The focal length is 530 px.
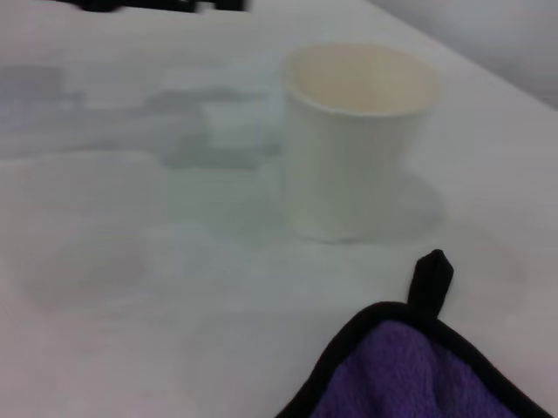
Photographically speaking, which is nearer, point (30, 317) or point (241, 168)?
point (30, 317)

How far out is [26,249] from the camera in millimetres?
286

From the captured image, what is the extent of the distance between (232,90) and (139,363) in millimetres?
251

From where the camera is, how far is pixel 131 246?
0.964 feet

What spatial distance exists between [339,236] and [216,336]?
9.4 cm

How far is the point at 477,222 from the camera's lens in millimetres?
332

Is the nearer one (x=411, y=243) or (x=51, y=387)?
(x=51, y=387)

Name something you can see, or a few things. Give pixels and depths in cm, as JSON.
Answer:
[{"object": "upright cup", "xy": [353, 140], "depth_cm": 25.0}]

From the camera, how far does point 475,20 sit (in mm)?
516

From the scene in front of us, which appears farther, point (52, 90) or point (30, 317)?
point (52, 90)

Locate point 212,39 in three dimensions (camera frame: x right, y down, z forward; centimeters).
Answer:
(-6.7, -15.9, 49.3)

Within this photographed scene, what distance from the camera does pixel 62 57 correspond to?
440mm

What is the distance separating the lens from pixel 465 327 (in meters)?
0.270

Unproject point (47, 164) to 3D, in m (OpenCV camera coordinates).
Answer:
(-0.151, -0.029, 0.338)

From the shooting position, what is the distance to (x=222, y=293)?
27.6 cm

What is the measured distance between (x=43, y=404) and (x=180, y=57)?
318mm

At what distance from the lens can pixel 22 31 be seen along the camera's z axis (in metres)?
0.471

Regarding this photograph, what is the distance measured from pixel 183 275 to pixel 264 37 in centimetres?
30.0
